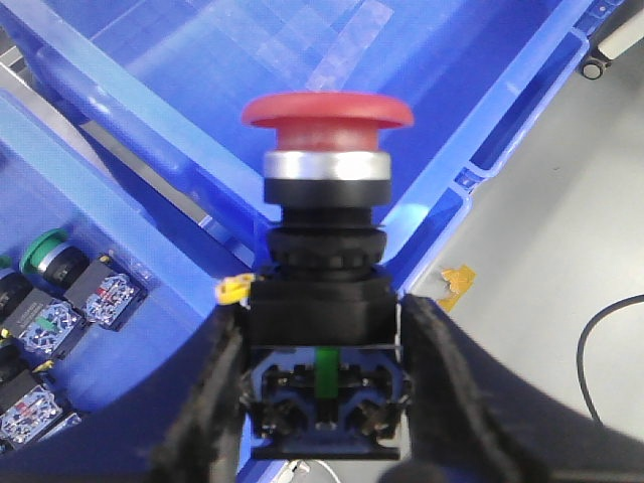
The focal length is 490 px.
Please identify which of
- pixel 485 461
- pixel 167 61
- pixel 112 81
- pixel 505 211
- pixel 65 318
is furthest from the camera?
pixel 505 211

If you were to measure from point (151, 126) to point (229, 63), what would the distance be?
8.89 inches

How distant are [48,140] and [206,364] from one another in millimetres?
196

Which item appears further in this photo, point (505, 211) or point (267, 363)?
point (505, 211)

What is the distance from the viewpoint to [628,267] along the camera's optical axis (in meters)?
1.197

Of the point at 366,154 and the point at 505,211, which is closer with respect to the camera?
the point at 366,154

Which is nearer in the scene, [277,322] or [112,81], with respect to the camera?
[277,322]

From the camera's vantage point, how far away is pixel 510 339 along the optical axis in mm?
1129

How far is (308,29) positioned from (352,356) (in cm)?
41.5

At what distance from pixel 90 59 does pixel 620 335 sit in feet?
3.992

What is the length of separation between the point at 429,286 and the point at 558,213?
384mm

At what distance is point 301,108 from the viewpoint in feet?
0.328

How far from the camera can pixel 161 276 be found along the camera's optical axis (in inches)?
9.40

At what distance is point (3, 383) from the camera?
12.24 inches

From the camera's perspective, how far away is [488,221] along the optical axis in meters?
1.221

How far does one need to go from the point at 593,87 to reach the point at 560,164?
27.5 cm

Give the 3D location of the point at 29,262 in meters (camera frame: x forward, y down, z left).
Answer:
(0.338, 0.028, 0.197)

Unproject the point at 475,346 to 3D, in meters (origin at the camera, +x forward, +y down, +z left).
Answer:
(0.089, 0.022, -0.027)

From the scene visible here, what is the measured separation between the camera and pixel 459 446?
0.236 ft

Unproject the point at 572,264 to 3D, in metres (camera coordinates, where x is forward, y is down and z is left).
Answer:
(1.194, 0.103, -0.595)

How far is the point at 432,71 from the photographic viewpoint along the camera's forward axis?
1.539 feet

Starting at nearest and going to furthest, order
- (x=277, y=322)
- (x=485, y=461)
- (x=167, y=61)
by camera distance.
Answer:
(x=485, y=461) → (x=277, y=322) → (x=167, y=61)

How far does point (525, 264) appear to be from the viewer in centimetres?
119.0
